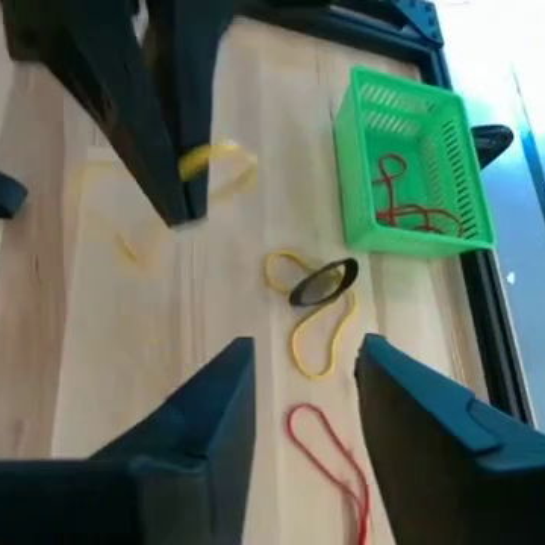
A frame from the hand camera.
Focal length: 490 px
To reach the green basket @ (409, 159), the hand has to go right.
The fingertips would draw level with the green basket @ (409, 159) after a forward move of 37 cm.
